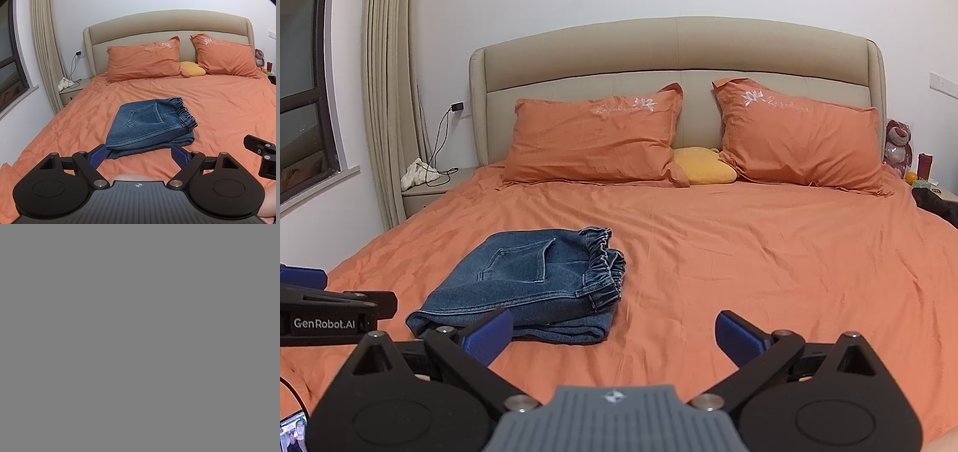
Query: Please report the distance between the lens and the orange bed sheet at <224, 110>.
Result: 52.2 centimetres
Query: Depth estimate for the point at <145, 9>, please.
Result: 105.4 centimetres
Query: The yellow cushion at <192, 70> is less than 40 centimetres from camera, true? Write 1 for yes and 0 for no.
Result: 0
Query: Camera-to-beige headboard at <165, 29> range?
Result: 104.3 centimetres
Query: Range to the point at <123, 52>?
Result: 105.8 centimetres
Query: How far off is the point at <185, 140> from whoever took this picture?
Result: 39.8 centimetres
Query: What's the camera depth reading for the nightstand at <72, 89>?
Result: 129.5 centimetres
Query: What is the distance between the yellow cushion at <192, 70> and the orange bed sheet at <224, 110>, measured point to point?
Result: 55.2 centimetres
